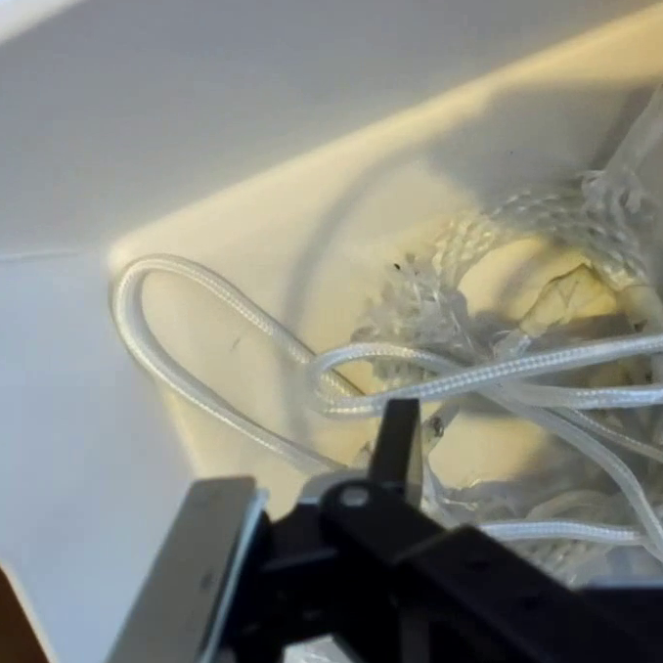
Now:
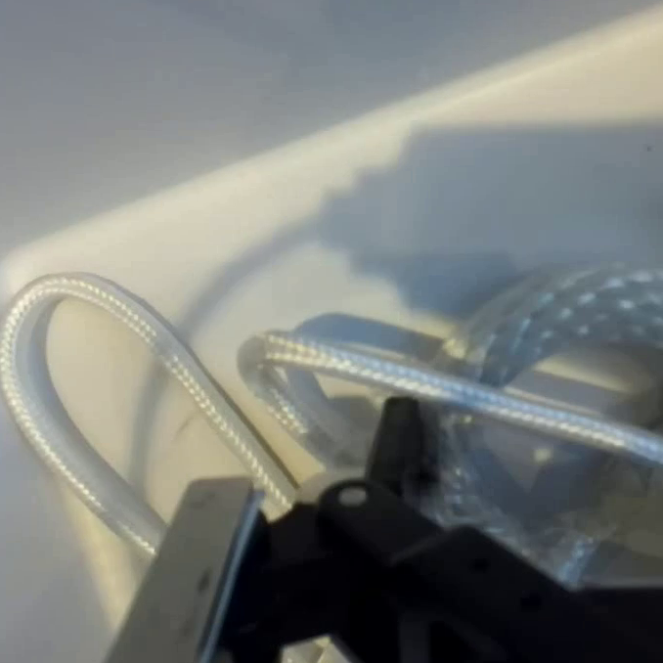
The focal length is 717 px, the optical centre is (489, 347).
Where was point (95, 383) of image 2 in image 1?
[177, 323]
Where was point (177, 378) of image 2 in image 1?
[238, 313]
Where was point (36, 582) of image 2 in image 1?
[153, 450]
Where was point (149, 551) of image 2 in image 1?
[221, 427]
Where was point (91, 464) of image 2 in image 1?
[179, 374]
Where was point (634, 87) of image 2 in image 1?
[497, 116]
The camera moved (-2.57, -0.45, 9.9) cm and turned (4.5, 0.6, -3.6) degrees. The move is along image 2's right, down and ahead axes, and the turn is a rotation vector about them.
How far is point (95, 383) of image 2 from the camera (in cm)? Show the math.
In image 1: (177, 323)
Lens distortion: small
Without the rotation = (177, 323) rotated by (-4.5, -0.6, 3.6) degrees = (169, 359)
Shift in x = 169 - 95 = 74 px
Pixels from centre = 169 - 489 = -320 px
Depth = (focal length * move right - pixels from centre * move ahead) / shift = (717 * (-2.57) - (-320) * 9.9) / 74 = (-1842.69 - (-3168)) / 74 = 1325.31 / 74 = 17.9 cm
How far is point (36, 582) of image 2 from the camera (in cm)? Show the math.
In image 1: (153, 450)
Lens distortion: small
Without the rotation = (153, 450) rotated by (-4.5, -0.6, 3.6) degrees = (131, 487)
Shift in x = 131 - 36 = 95 px
Pixels from centre = 131 - 489 = -358 px
Depth = (focal length * move right - pixels from centre * move ahead) / shift = (717 * (-2.57) - (-358) * 9.9) / 95 = (-1842.69 - (-3544.2)) / 95 = 1701.51 / 95 = 17.9 cm
